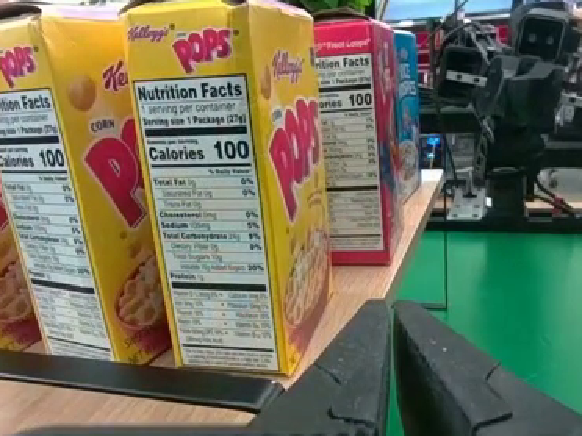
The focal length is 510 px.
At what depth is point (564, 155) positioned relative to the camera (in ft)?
3.32

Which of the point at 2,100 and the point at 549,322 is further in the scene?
the point at 549,322

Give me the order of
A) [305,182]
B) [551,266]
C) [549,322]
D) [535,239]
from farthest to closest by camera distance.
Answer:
[535,239] → [551,266] → [549,322] → [305,182]

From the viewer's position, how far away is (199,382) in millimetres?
170

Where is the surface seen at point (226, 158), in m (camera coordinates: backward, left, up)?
(-0.154, 0.019, 0.018)

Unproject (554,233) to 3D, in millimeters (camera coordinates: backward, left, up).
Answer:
(-677, -371, -22)

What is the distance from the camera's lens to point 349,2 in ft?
1.77

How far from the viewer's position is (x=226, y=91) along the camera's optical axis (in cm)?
14.7

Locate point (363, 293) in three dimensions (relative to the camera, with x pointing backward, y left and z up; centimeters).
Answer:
(-23.5, -3.4, -3.5)

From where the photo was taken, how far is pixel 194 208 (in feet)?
0.53

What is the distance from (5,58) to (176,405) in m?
0.12

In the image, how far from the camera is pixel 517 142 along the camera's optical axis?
26.01 inches

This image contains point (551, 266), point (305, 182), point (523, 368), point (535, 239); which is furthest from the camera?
point (535, 239)

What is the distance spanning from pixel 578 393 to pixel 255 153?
34.1cm

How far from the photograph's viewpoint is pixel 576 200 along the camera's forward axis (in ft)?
2.50

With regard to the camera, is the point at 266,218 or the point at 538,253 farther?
the point at 538,253

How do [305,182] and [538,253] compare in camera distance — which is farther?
[538,253]

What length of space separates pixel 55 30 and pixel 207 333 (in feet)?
0.34

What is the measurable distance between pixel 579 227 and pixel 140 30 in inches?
27.09

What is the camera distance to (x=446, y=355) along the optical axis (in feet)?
0.25

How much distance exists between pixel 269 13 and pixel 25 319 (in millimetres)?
154

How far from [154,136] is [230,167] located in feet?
0.08

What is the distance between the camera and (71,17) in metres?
0.16
